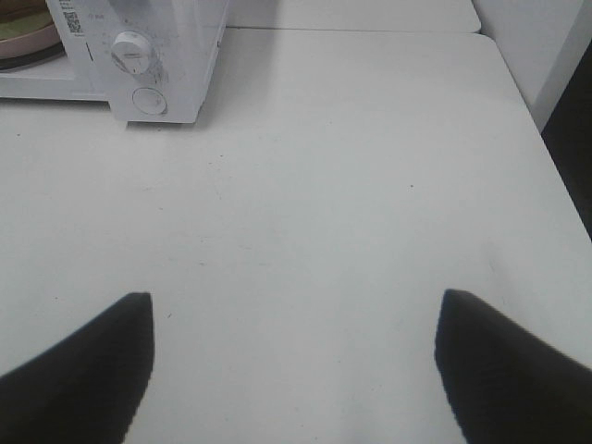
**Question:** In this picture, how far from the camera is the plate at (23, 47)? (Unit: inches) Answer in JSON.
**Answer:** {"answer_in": 20.9}

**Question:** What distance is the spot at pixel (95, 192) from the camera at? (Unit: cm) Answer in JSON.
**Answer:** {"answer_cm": 47.7}

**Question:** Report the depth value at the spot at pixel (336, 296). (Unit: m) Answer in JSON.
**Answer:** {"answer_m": 0.398}

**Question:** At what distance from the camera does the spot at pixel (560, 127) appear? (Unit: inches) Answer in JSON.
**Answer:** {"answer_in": 23.3}

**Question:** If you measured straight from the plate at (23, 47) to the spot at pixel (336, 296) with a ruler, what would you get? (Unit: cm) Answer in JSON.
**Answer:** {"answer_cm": 45.0}

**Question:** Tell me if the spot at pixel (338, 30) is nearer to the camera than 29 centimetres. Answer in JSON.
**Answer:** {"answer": false}

